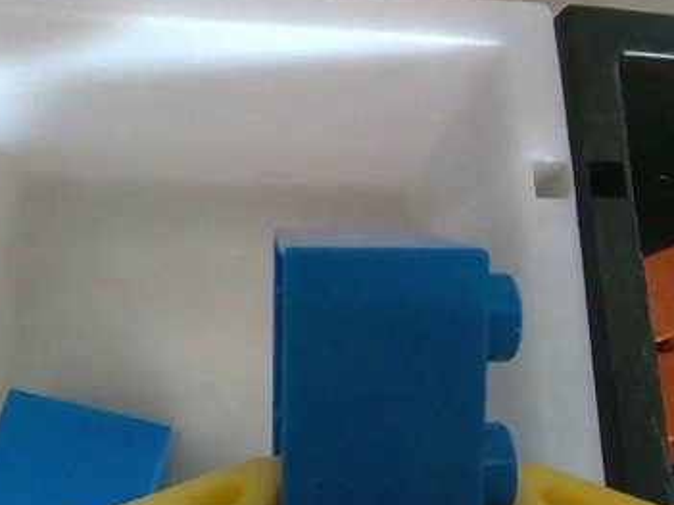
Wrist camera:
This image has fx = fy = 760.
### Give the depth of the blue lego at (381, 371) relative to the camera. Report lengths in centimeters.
Approximately 7.0 centimeters

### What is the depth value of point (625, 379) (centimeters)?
Approximately 12.0 centimeters

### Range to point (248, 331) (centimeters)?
Approximately 19.0 centimeters

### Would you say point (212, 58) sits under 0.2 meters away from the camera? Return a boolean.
True

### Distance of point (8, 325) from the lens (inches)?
Approximately 7.2 inches

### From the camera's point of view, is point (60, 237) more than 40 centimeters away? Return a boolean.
False

